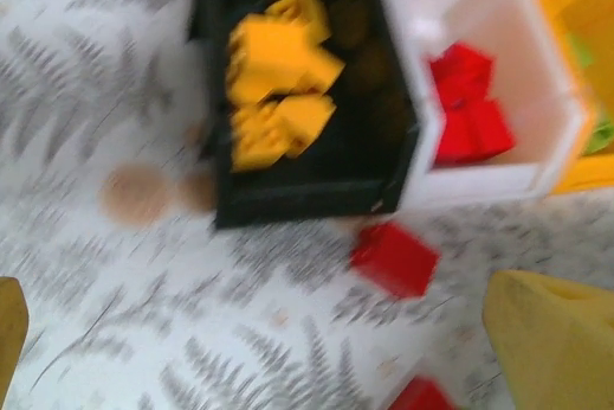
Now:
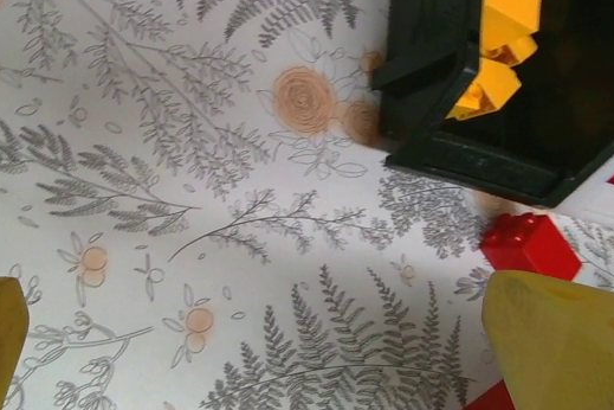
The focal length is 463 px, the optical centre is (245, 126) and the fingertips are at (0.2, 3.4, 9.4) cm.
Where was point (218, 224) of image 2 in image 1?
[75, 336]
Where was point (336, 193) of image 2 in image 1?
[187, 267]
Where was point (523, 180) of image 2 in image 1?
[352, 200]
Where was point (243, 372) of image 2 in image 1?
out of view
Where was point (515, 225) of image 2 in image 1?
[370, 238]
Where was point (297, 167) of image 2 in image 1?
[142, 257]
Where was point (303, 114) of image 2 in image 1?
[137, 207]
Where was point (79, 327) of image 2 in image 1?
out of view
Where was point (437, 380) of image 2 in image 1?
[338, 408]
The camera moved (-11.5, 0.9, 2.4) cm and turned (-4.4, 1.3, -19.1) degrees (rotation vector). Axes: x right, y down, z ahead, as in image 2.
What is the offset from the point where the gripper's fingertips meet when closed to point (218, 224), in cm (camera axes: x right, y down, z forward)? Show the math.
Match in image 1: (75, 336)
Lens distortion: small
Corrected for the turn = (75, 336) rotated by (4.4, -1.3, 19.1) degrees = (15, 230)
Shift in x = 15 − 218 = -203 px
Pixels from centre = 15 − 245 = -230 px
Depth = (focal length × move right − pixels from centre × move ahead) / shift = (463 × (-11.5) − (-230) × 2.4) / (-203) = (-5324.5 − (-552)) / (-203) = -4772.5 / (-203) = 23.5 cm
Right of the camera = (x − centre x) × depth / focal length = (218 − 245) × 23.5 / 463 = -1.4 cm
Down from the camera = (y − centre y) × depth / focal length = (224 − 126) × 23.5 / 463 = 5.0 cm
Offset = (right, down, depth) − fingertips = (-1.4, 5.0, 23.5) − (0.2, 3.4, 9.4) = (-1.6, 1.6, 14.1) cm
Would the fingertips close on that exact spot? no
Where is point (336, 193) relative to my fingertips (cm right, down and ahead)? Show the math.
Match in image 1: (187, 267)
Lens distortion: small
Corrected for the turn = (187, 267) rotated by (4.4, -1.3, 19.1) degrees = (141, 202)
Shift in x = 141 − 336 = -195 px
Pixels from centre = 141 − 245 = -104 px
Depth = (focal length × move right − pixels from centre × move ahead) / shift = (463 × (-11.5) − (-104) × 2.4) / (-195) = (-5324.5 − (-249.6)) / (-195) = -5074.9 / (-195) = 26.0 cm
Right of the camera = (x − centre x) × depth / focal length = (336 − 245) × 26.0 / 463 = 5.1 cm
Down from the camera = (y − centre y) × depth / focal length = (193 − 126) × 26.0 / 463 = 3.8 cm
Offset = (right, down, depth) − fingertips = (5.1, 3.8, 26.0) − (0.2, 3.4, 9.4) = (4.9, 0.4, 16.6) cm
Would the fingertips close on that exact spot? no
